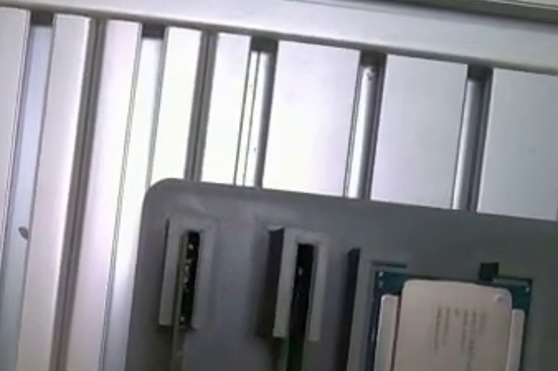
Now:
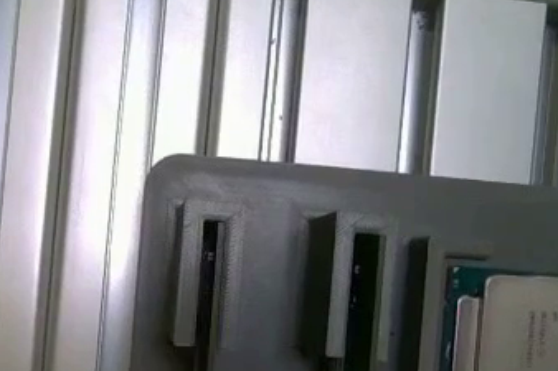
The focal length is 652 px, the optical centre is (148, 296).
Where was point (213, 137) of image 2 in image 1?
[199, 163]
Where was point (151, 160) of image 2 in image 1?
[149, 181]
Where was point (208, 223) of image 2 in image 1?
[191, 233]
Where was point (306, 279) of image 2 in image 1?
[266, 278]
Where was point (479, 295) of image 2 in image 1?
[398, 294]
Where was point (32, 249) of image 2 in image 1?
[55, 249]
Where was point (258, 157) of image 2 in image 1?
[233, 180]
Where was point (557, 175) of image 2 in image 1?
[474, 197]
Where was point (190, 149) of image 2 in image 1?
[180, 173]
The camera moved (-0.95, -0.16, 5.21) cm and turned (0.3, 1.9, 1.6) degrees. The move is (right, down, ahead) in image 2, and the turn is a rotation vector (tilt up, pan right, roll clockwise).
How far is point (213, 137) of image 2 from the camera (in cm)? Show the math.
Same point in image 1: (199, 163)
Lens distortion: small
Without the rotation = (199, 163) rotated by (-0.3, -1.9, -1.6) degrees = (174, 166)
Disparity in x = 174 - 213 = -39 px
Pixels from centre = 174 - 148 = 26 px
Depth = (focal length * move right - pixels from centre * move ahead) / disparity = (652 * (-0.95) - 26 * 5.21) / (-39) = (-619.4 - 135.46) / (-39) = -754.86 / (-39) = 19.4 cm
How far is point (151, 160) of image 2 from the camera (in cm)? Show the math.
Same point in image 1: (149, 181)
Lens distortion: small
Without the rotation = (149, 181) rotated by (-0.3, -1.9, -1.6) degrees = (124, 185)
Disparity in x = 124 - 151 = -27 px
Pixels from centre = 124 - 148 = -24 px
Depth = (focal length * move right - pixels from centre * move ahead) / disparity = (652 * (-0.95) - (-24) * 5.21) / (-27) = (-619.4 - (-125.04)) / (-27) = -494.36 / (-27) = 18.3 cm
